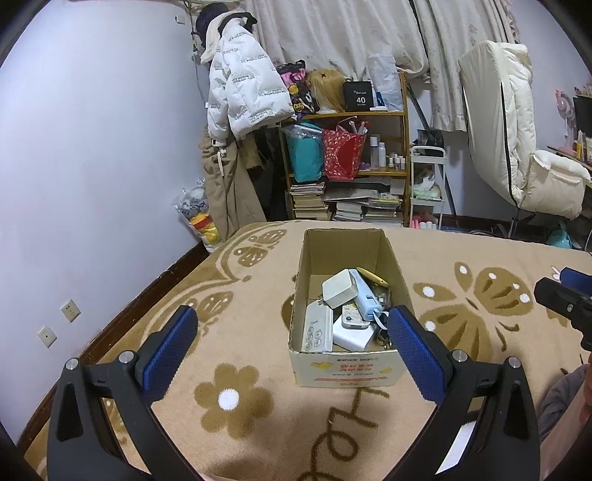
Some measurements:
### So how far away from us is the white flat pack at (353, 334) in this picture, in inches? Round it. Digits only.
12

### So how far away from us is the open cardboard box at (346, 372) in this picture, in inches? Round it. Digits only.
9

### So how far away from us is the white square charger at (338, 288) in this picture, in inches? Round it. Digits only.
13

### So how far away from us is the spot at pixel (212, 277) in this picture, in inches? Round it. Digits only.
21

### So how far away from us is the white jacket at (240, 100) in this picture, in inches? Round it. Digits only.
31

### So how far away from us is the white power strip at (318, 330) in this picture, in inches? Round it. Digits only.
12

